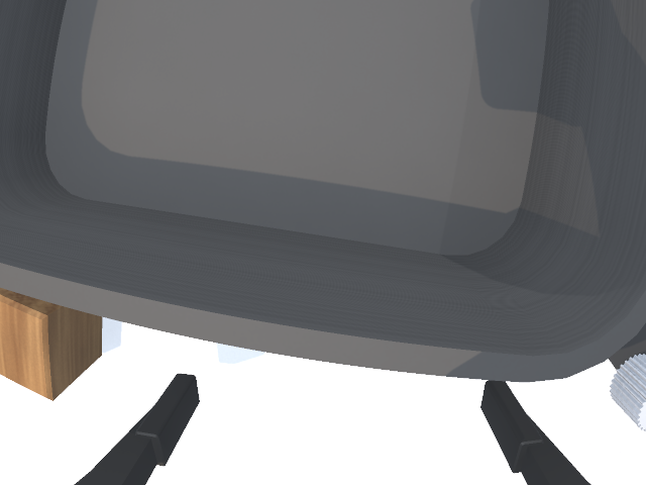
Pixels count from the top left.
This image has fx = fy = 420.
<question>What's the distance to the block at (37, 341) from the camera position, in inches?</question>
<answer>4.3 in</answer>
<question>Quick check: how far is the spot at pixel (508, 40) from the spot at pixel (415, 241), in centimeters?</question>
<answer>7.3 cm</answer>
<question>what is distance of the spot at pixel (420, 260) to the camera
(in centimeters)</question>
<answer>12.1 cm</answer>
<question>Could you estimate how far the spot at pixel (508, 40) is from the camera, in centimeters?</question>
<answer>11.6 cm</answer>
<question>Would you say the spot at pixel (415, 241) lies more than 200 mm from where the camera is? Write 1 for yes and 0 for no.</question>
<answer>0</answer>
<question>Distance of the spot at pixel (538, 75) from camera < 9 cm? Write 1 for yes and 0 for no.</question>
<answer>0</answer>
